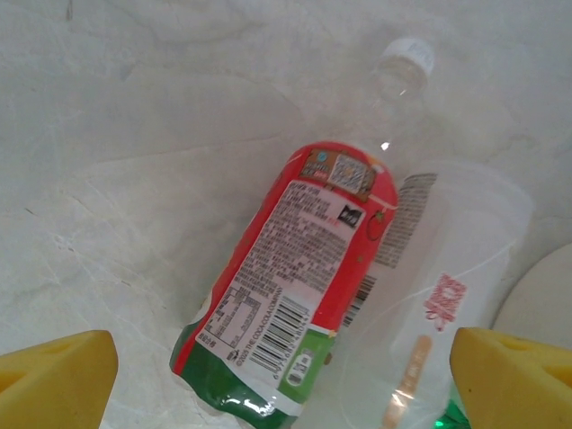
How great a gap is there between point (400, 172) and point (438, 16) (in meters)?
0.114

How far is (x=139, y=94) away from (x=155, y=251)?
3.37 inches

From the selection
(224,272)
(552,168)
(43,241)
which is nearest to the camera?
(224,272)

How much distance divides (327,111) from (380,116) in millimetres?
36

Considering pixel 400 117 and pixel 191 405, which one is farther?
pixel 400 117

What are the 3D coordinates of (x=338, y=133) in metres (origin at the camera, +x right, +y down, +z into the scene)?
(0.032, -0.050, 0.218)

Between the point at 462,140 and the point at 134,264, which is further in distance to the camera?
the point at 462,140

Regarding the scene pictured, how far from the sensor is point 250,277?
143 mm

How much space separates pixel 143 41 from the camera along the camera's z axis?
19.2cm

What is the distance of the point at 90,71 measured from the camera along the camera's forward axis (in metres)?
0.185

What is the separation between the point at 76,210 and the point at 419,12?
0.246 m

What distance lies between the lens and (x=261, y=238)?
0.494 ft

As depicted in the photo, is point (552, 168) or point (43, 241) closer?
point (43, 241)

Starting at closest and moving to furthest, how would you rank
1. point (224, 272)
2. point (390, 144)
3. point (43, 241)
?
point (224, 272) → point (43, 241) → point (390, 144)

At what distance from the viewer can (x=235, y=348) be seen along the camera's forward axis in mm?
133

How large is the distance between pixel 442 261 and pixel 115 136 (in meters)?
0.176

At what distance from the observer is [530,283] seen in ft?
0.783

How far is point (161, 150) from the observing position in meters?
0.191

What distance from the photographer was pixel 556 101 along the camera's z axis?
0.861 ft

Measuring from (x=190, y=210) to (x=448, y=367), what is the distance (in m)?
0.147

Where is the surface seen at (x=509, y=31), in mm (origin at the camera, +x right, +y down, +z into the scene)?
(161, -132, 255)

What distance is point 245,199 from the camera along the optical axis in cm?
20.1

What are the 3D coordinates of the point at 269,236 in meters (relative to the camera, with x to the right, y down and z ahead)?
(-0.007, 0.009, 0.149)
